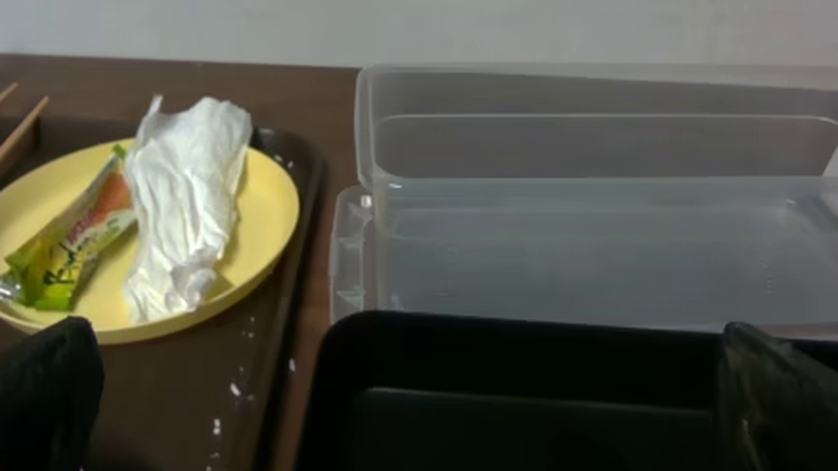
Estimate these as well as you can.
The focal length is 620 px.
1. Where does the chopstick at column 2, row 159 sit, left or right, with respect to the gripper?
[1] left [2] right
1
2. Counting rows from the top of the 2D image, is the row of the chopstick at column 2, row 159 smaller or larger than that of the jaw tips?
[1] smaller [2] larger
1
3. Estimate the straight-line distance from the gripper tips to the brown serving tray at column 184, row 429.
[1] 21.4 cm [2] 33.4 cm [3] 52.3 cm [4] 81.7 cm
1
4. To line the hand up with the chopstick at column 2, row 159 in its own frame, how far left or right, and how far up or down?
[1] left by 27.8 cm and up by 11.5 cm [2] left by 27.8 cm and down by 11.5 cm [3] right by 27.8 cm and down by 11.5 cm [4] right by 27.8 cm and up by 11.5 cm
2
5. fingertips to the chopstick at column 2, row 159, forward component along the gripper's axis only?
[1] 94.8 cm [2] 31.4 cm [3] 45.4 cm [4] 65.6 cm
2
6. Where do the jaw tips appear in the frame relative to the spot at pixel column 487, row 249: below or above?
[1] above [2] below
2
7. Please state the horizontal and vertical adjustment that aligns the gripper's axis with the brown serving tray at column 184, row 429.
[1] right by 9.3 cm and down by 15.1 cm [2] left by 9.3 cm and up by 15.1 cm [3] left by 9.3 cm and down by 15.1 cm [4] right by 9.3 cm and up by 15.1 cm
3
